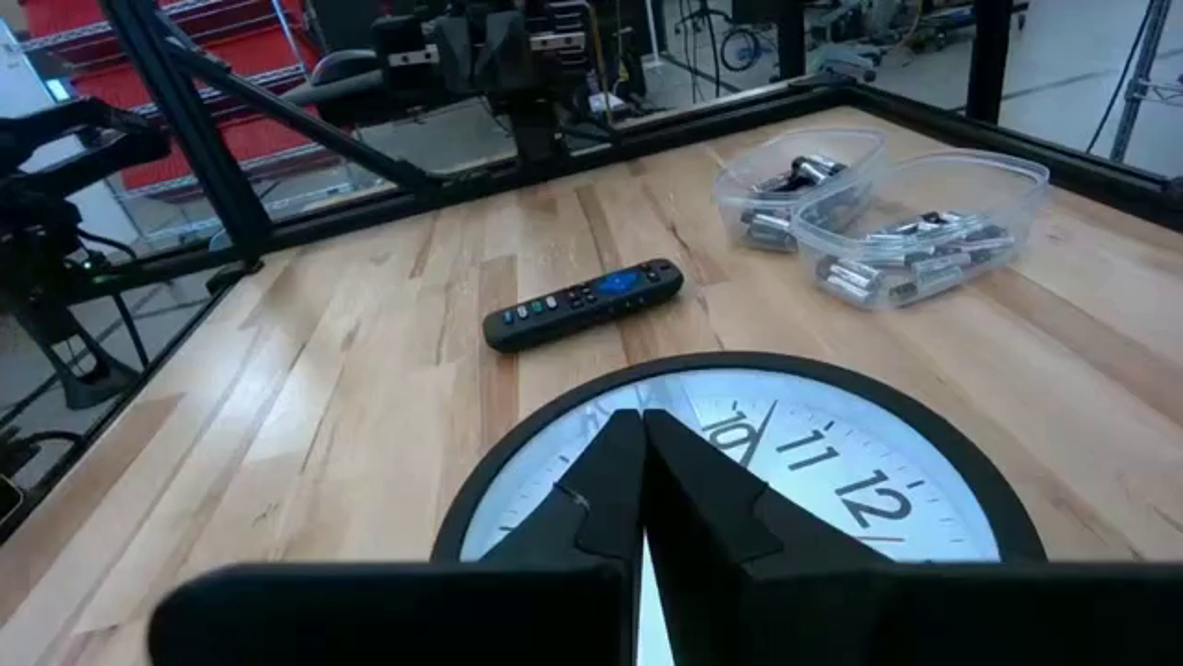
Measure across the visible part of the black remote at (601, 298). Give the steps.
True size ≈ 14.0 cm
Edges: (485, 338), (681, 272)
Apparent size = √((681 - 485)² + (338 - 272)²) = 207 px
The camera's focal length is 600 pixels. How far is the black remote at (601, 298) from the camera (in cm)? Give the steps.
Distance = focal length × true size / apparent size = 600 × 14.0 / 207 = 40.6 cm
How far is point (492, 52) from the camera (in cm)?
50.0
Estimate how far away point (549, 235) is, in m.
0.56
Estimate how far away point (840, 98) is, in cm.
72.8
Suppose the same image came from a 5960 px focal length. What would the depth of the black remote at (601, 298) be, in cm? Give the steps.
Distance = focal length × true size / apparent size = 5960 × 14.0 / 207 = 403.1 cm
